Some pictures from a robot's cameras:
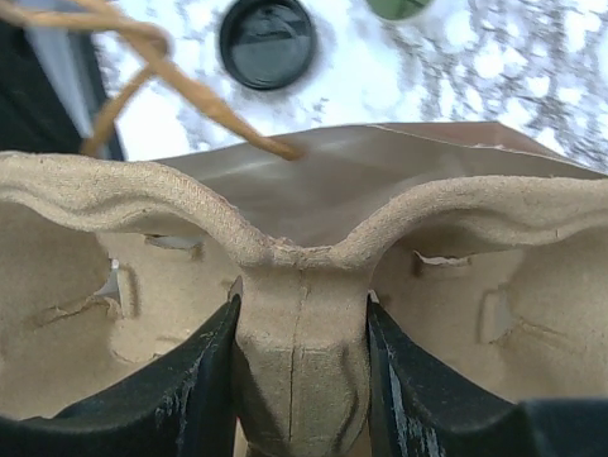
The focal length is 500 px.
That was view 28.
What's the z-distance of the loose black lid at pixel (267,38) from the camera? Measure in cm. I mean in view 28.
roughly 47.5 cm
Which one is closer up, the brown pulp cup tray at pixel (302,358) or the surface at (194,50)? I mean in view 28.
the brown pulp cup tray at pixel (302,358)
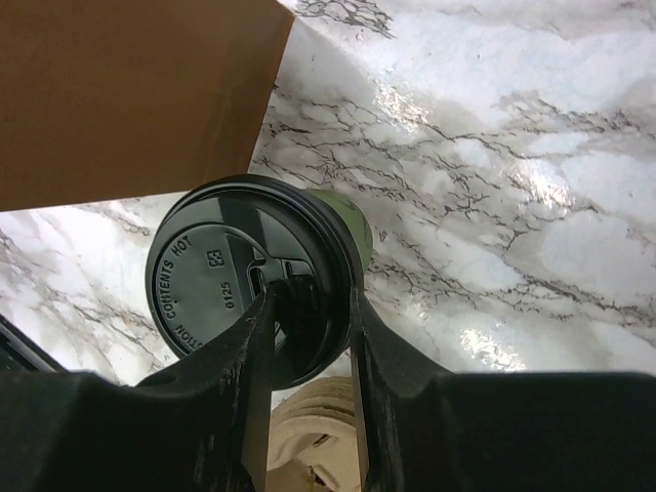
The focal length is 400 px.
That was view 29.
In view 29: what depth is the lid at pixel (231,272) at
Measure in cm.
roughly 15.4 cm
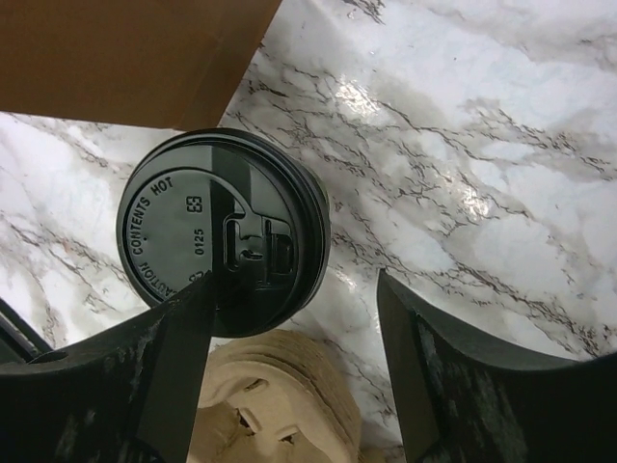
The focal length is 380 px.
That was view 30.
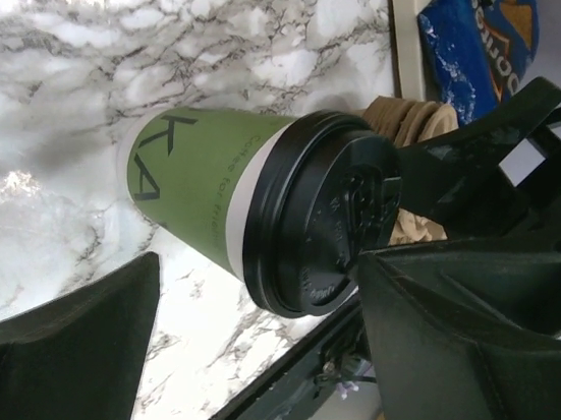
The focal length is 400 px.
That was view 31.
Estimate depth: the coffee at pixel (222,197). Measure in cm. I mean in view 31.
roughly 15.1 cm
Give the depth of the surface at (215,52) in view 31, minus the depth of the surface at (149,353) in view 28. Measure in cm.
6.8 cm
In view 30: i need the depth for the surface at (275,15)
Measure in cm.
roughly 24.4 cm
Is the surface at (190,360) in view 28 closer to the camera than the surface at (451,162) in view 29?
yes
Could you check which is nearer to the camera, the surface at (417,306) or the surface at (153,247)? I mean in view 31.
the surface at (417,306)
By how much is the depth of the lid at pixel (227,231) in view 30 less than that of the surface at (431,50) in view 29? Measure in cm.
8.0 cm
